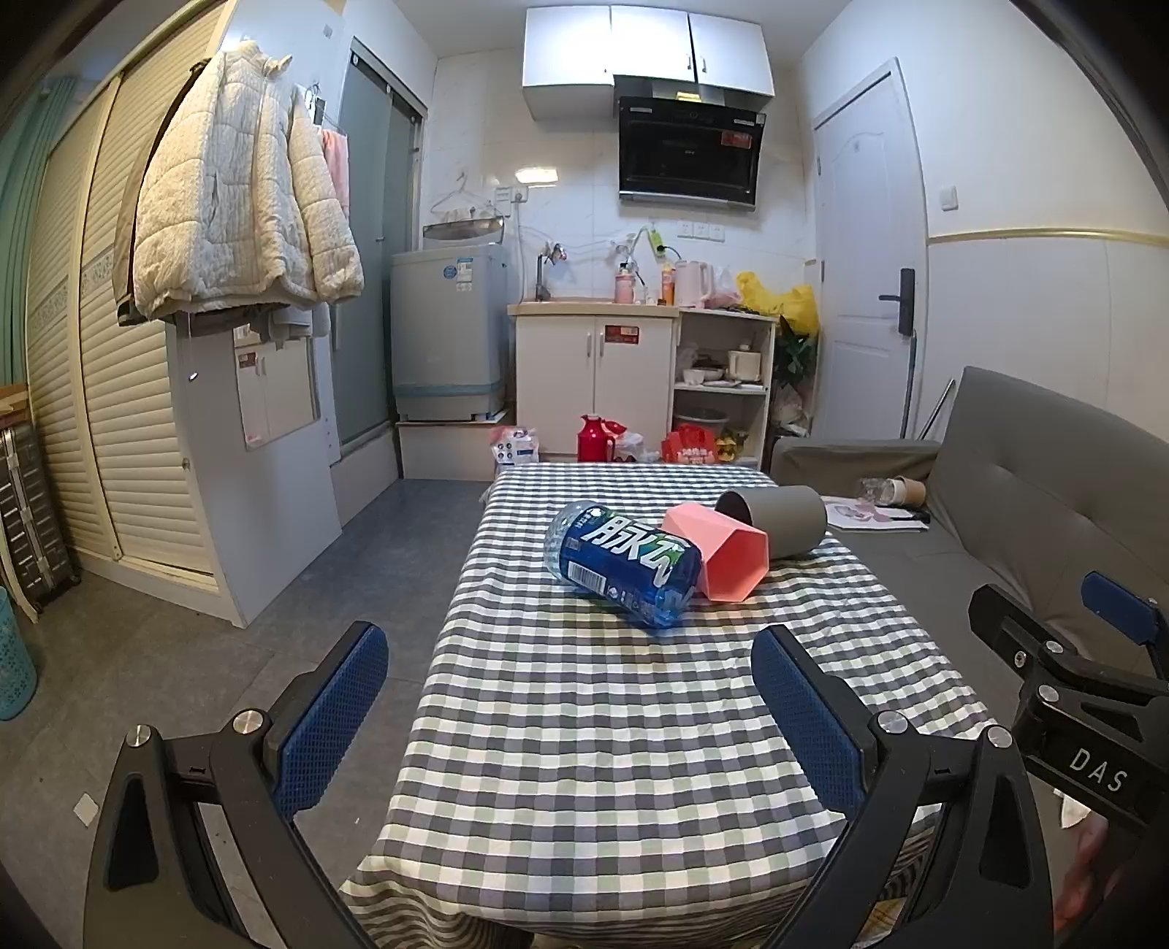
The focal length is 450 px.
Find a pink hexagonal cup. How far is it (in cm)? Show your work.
Location: (724, 559)
Edges: (698, 584), (728, 516)
Apparent size = √((728 - 698)² + (584 - 516)²) = 74 px
True size ≈ 6.0 cm
Depth = focal length · true size / apparent size = 450 · 6.0 / 74 = 36.5 cm
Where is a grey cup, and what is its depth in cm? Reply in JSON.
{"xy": [779, 519], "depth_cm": 37.6}
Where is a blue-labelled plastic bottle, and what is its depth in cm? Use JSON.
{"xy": [625, 566], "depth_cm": 30.6}
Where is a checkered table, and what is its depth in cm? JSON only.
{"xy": [607, 731], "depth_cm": 23.5}
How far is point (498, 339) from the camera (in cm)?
194.5
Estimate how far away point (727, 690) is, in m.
0.260
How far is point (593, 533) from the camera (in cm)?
33.2
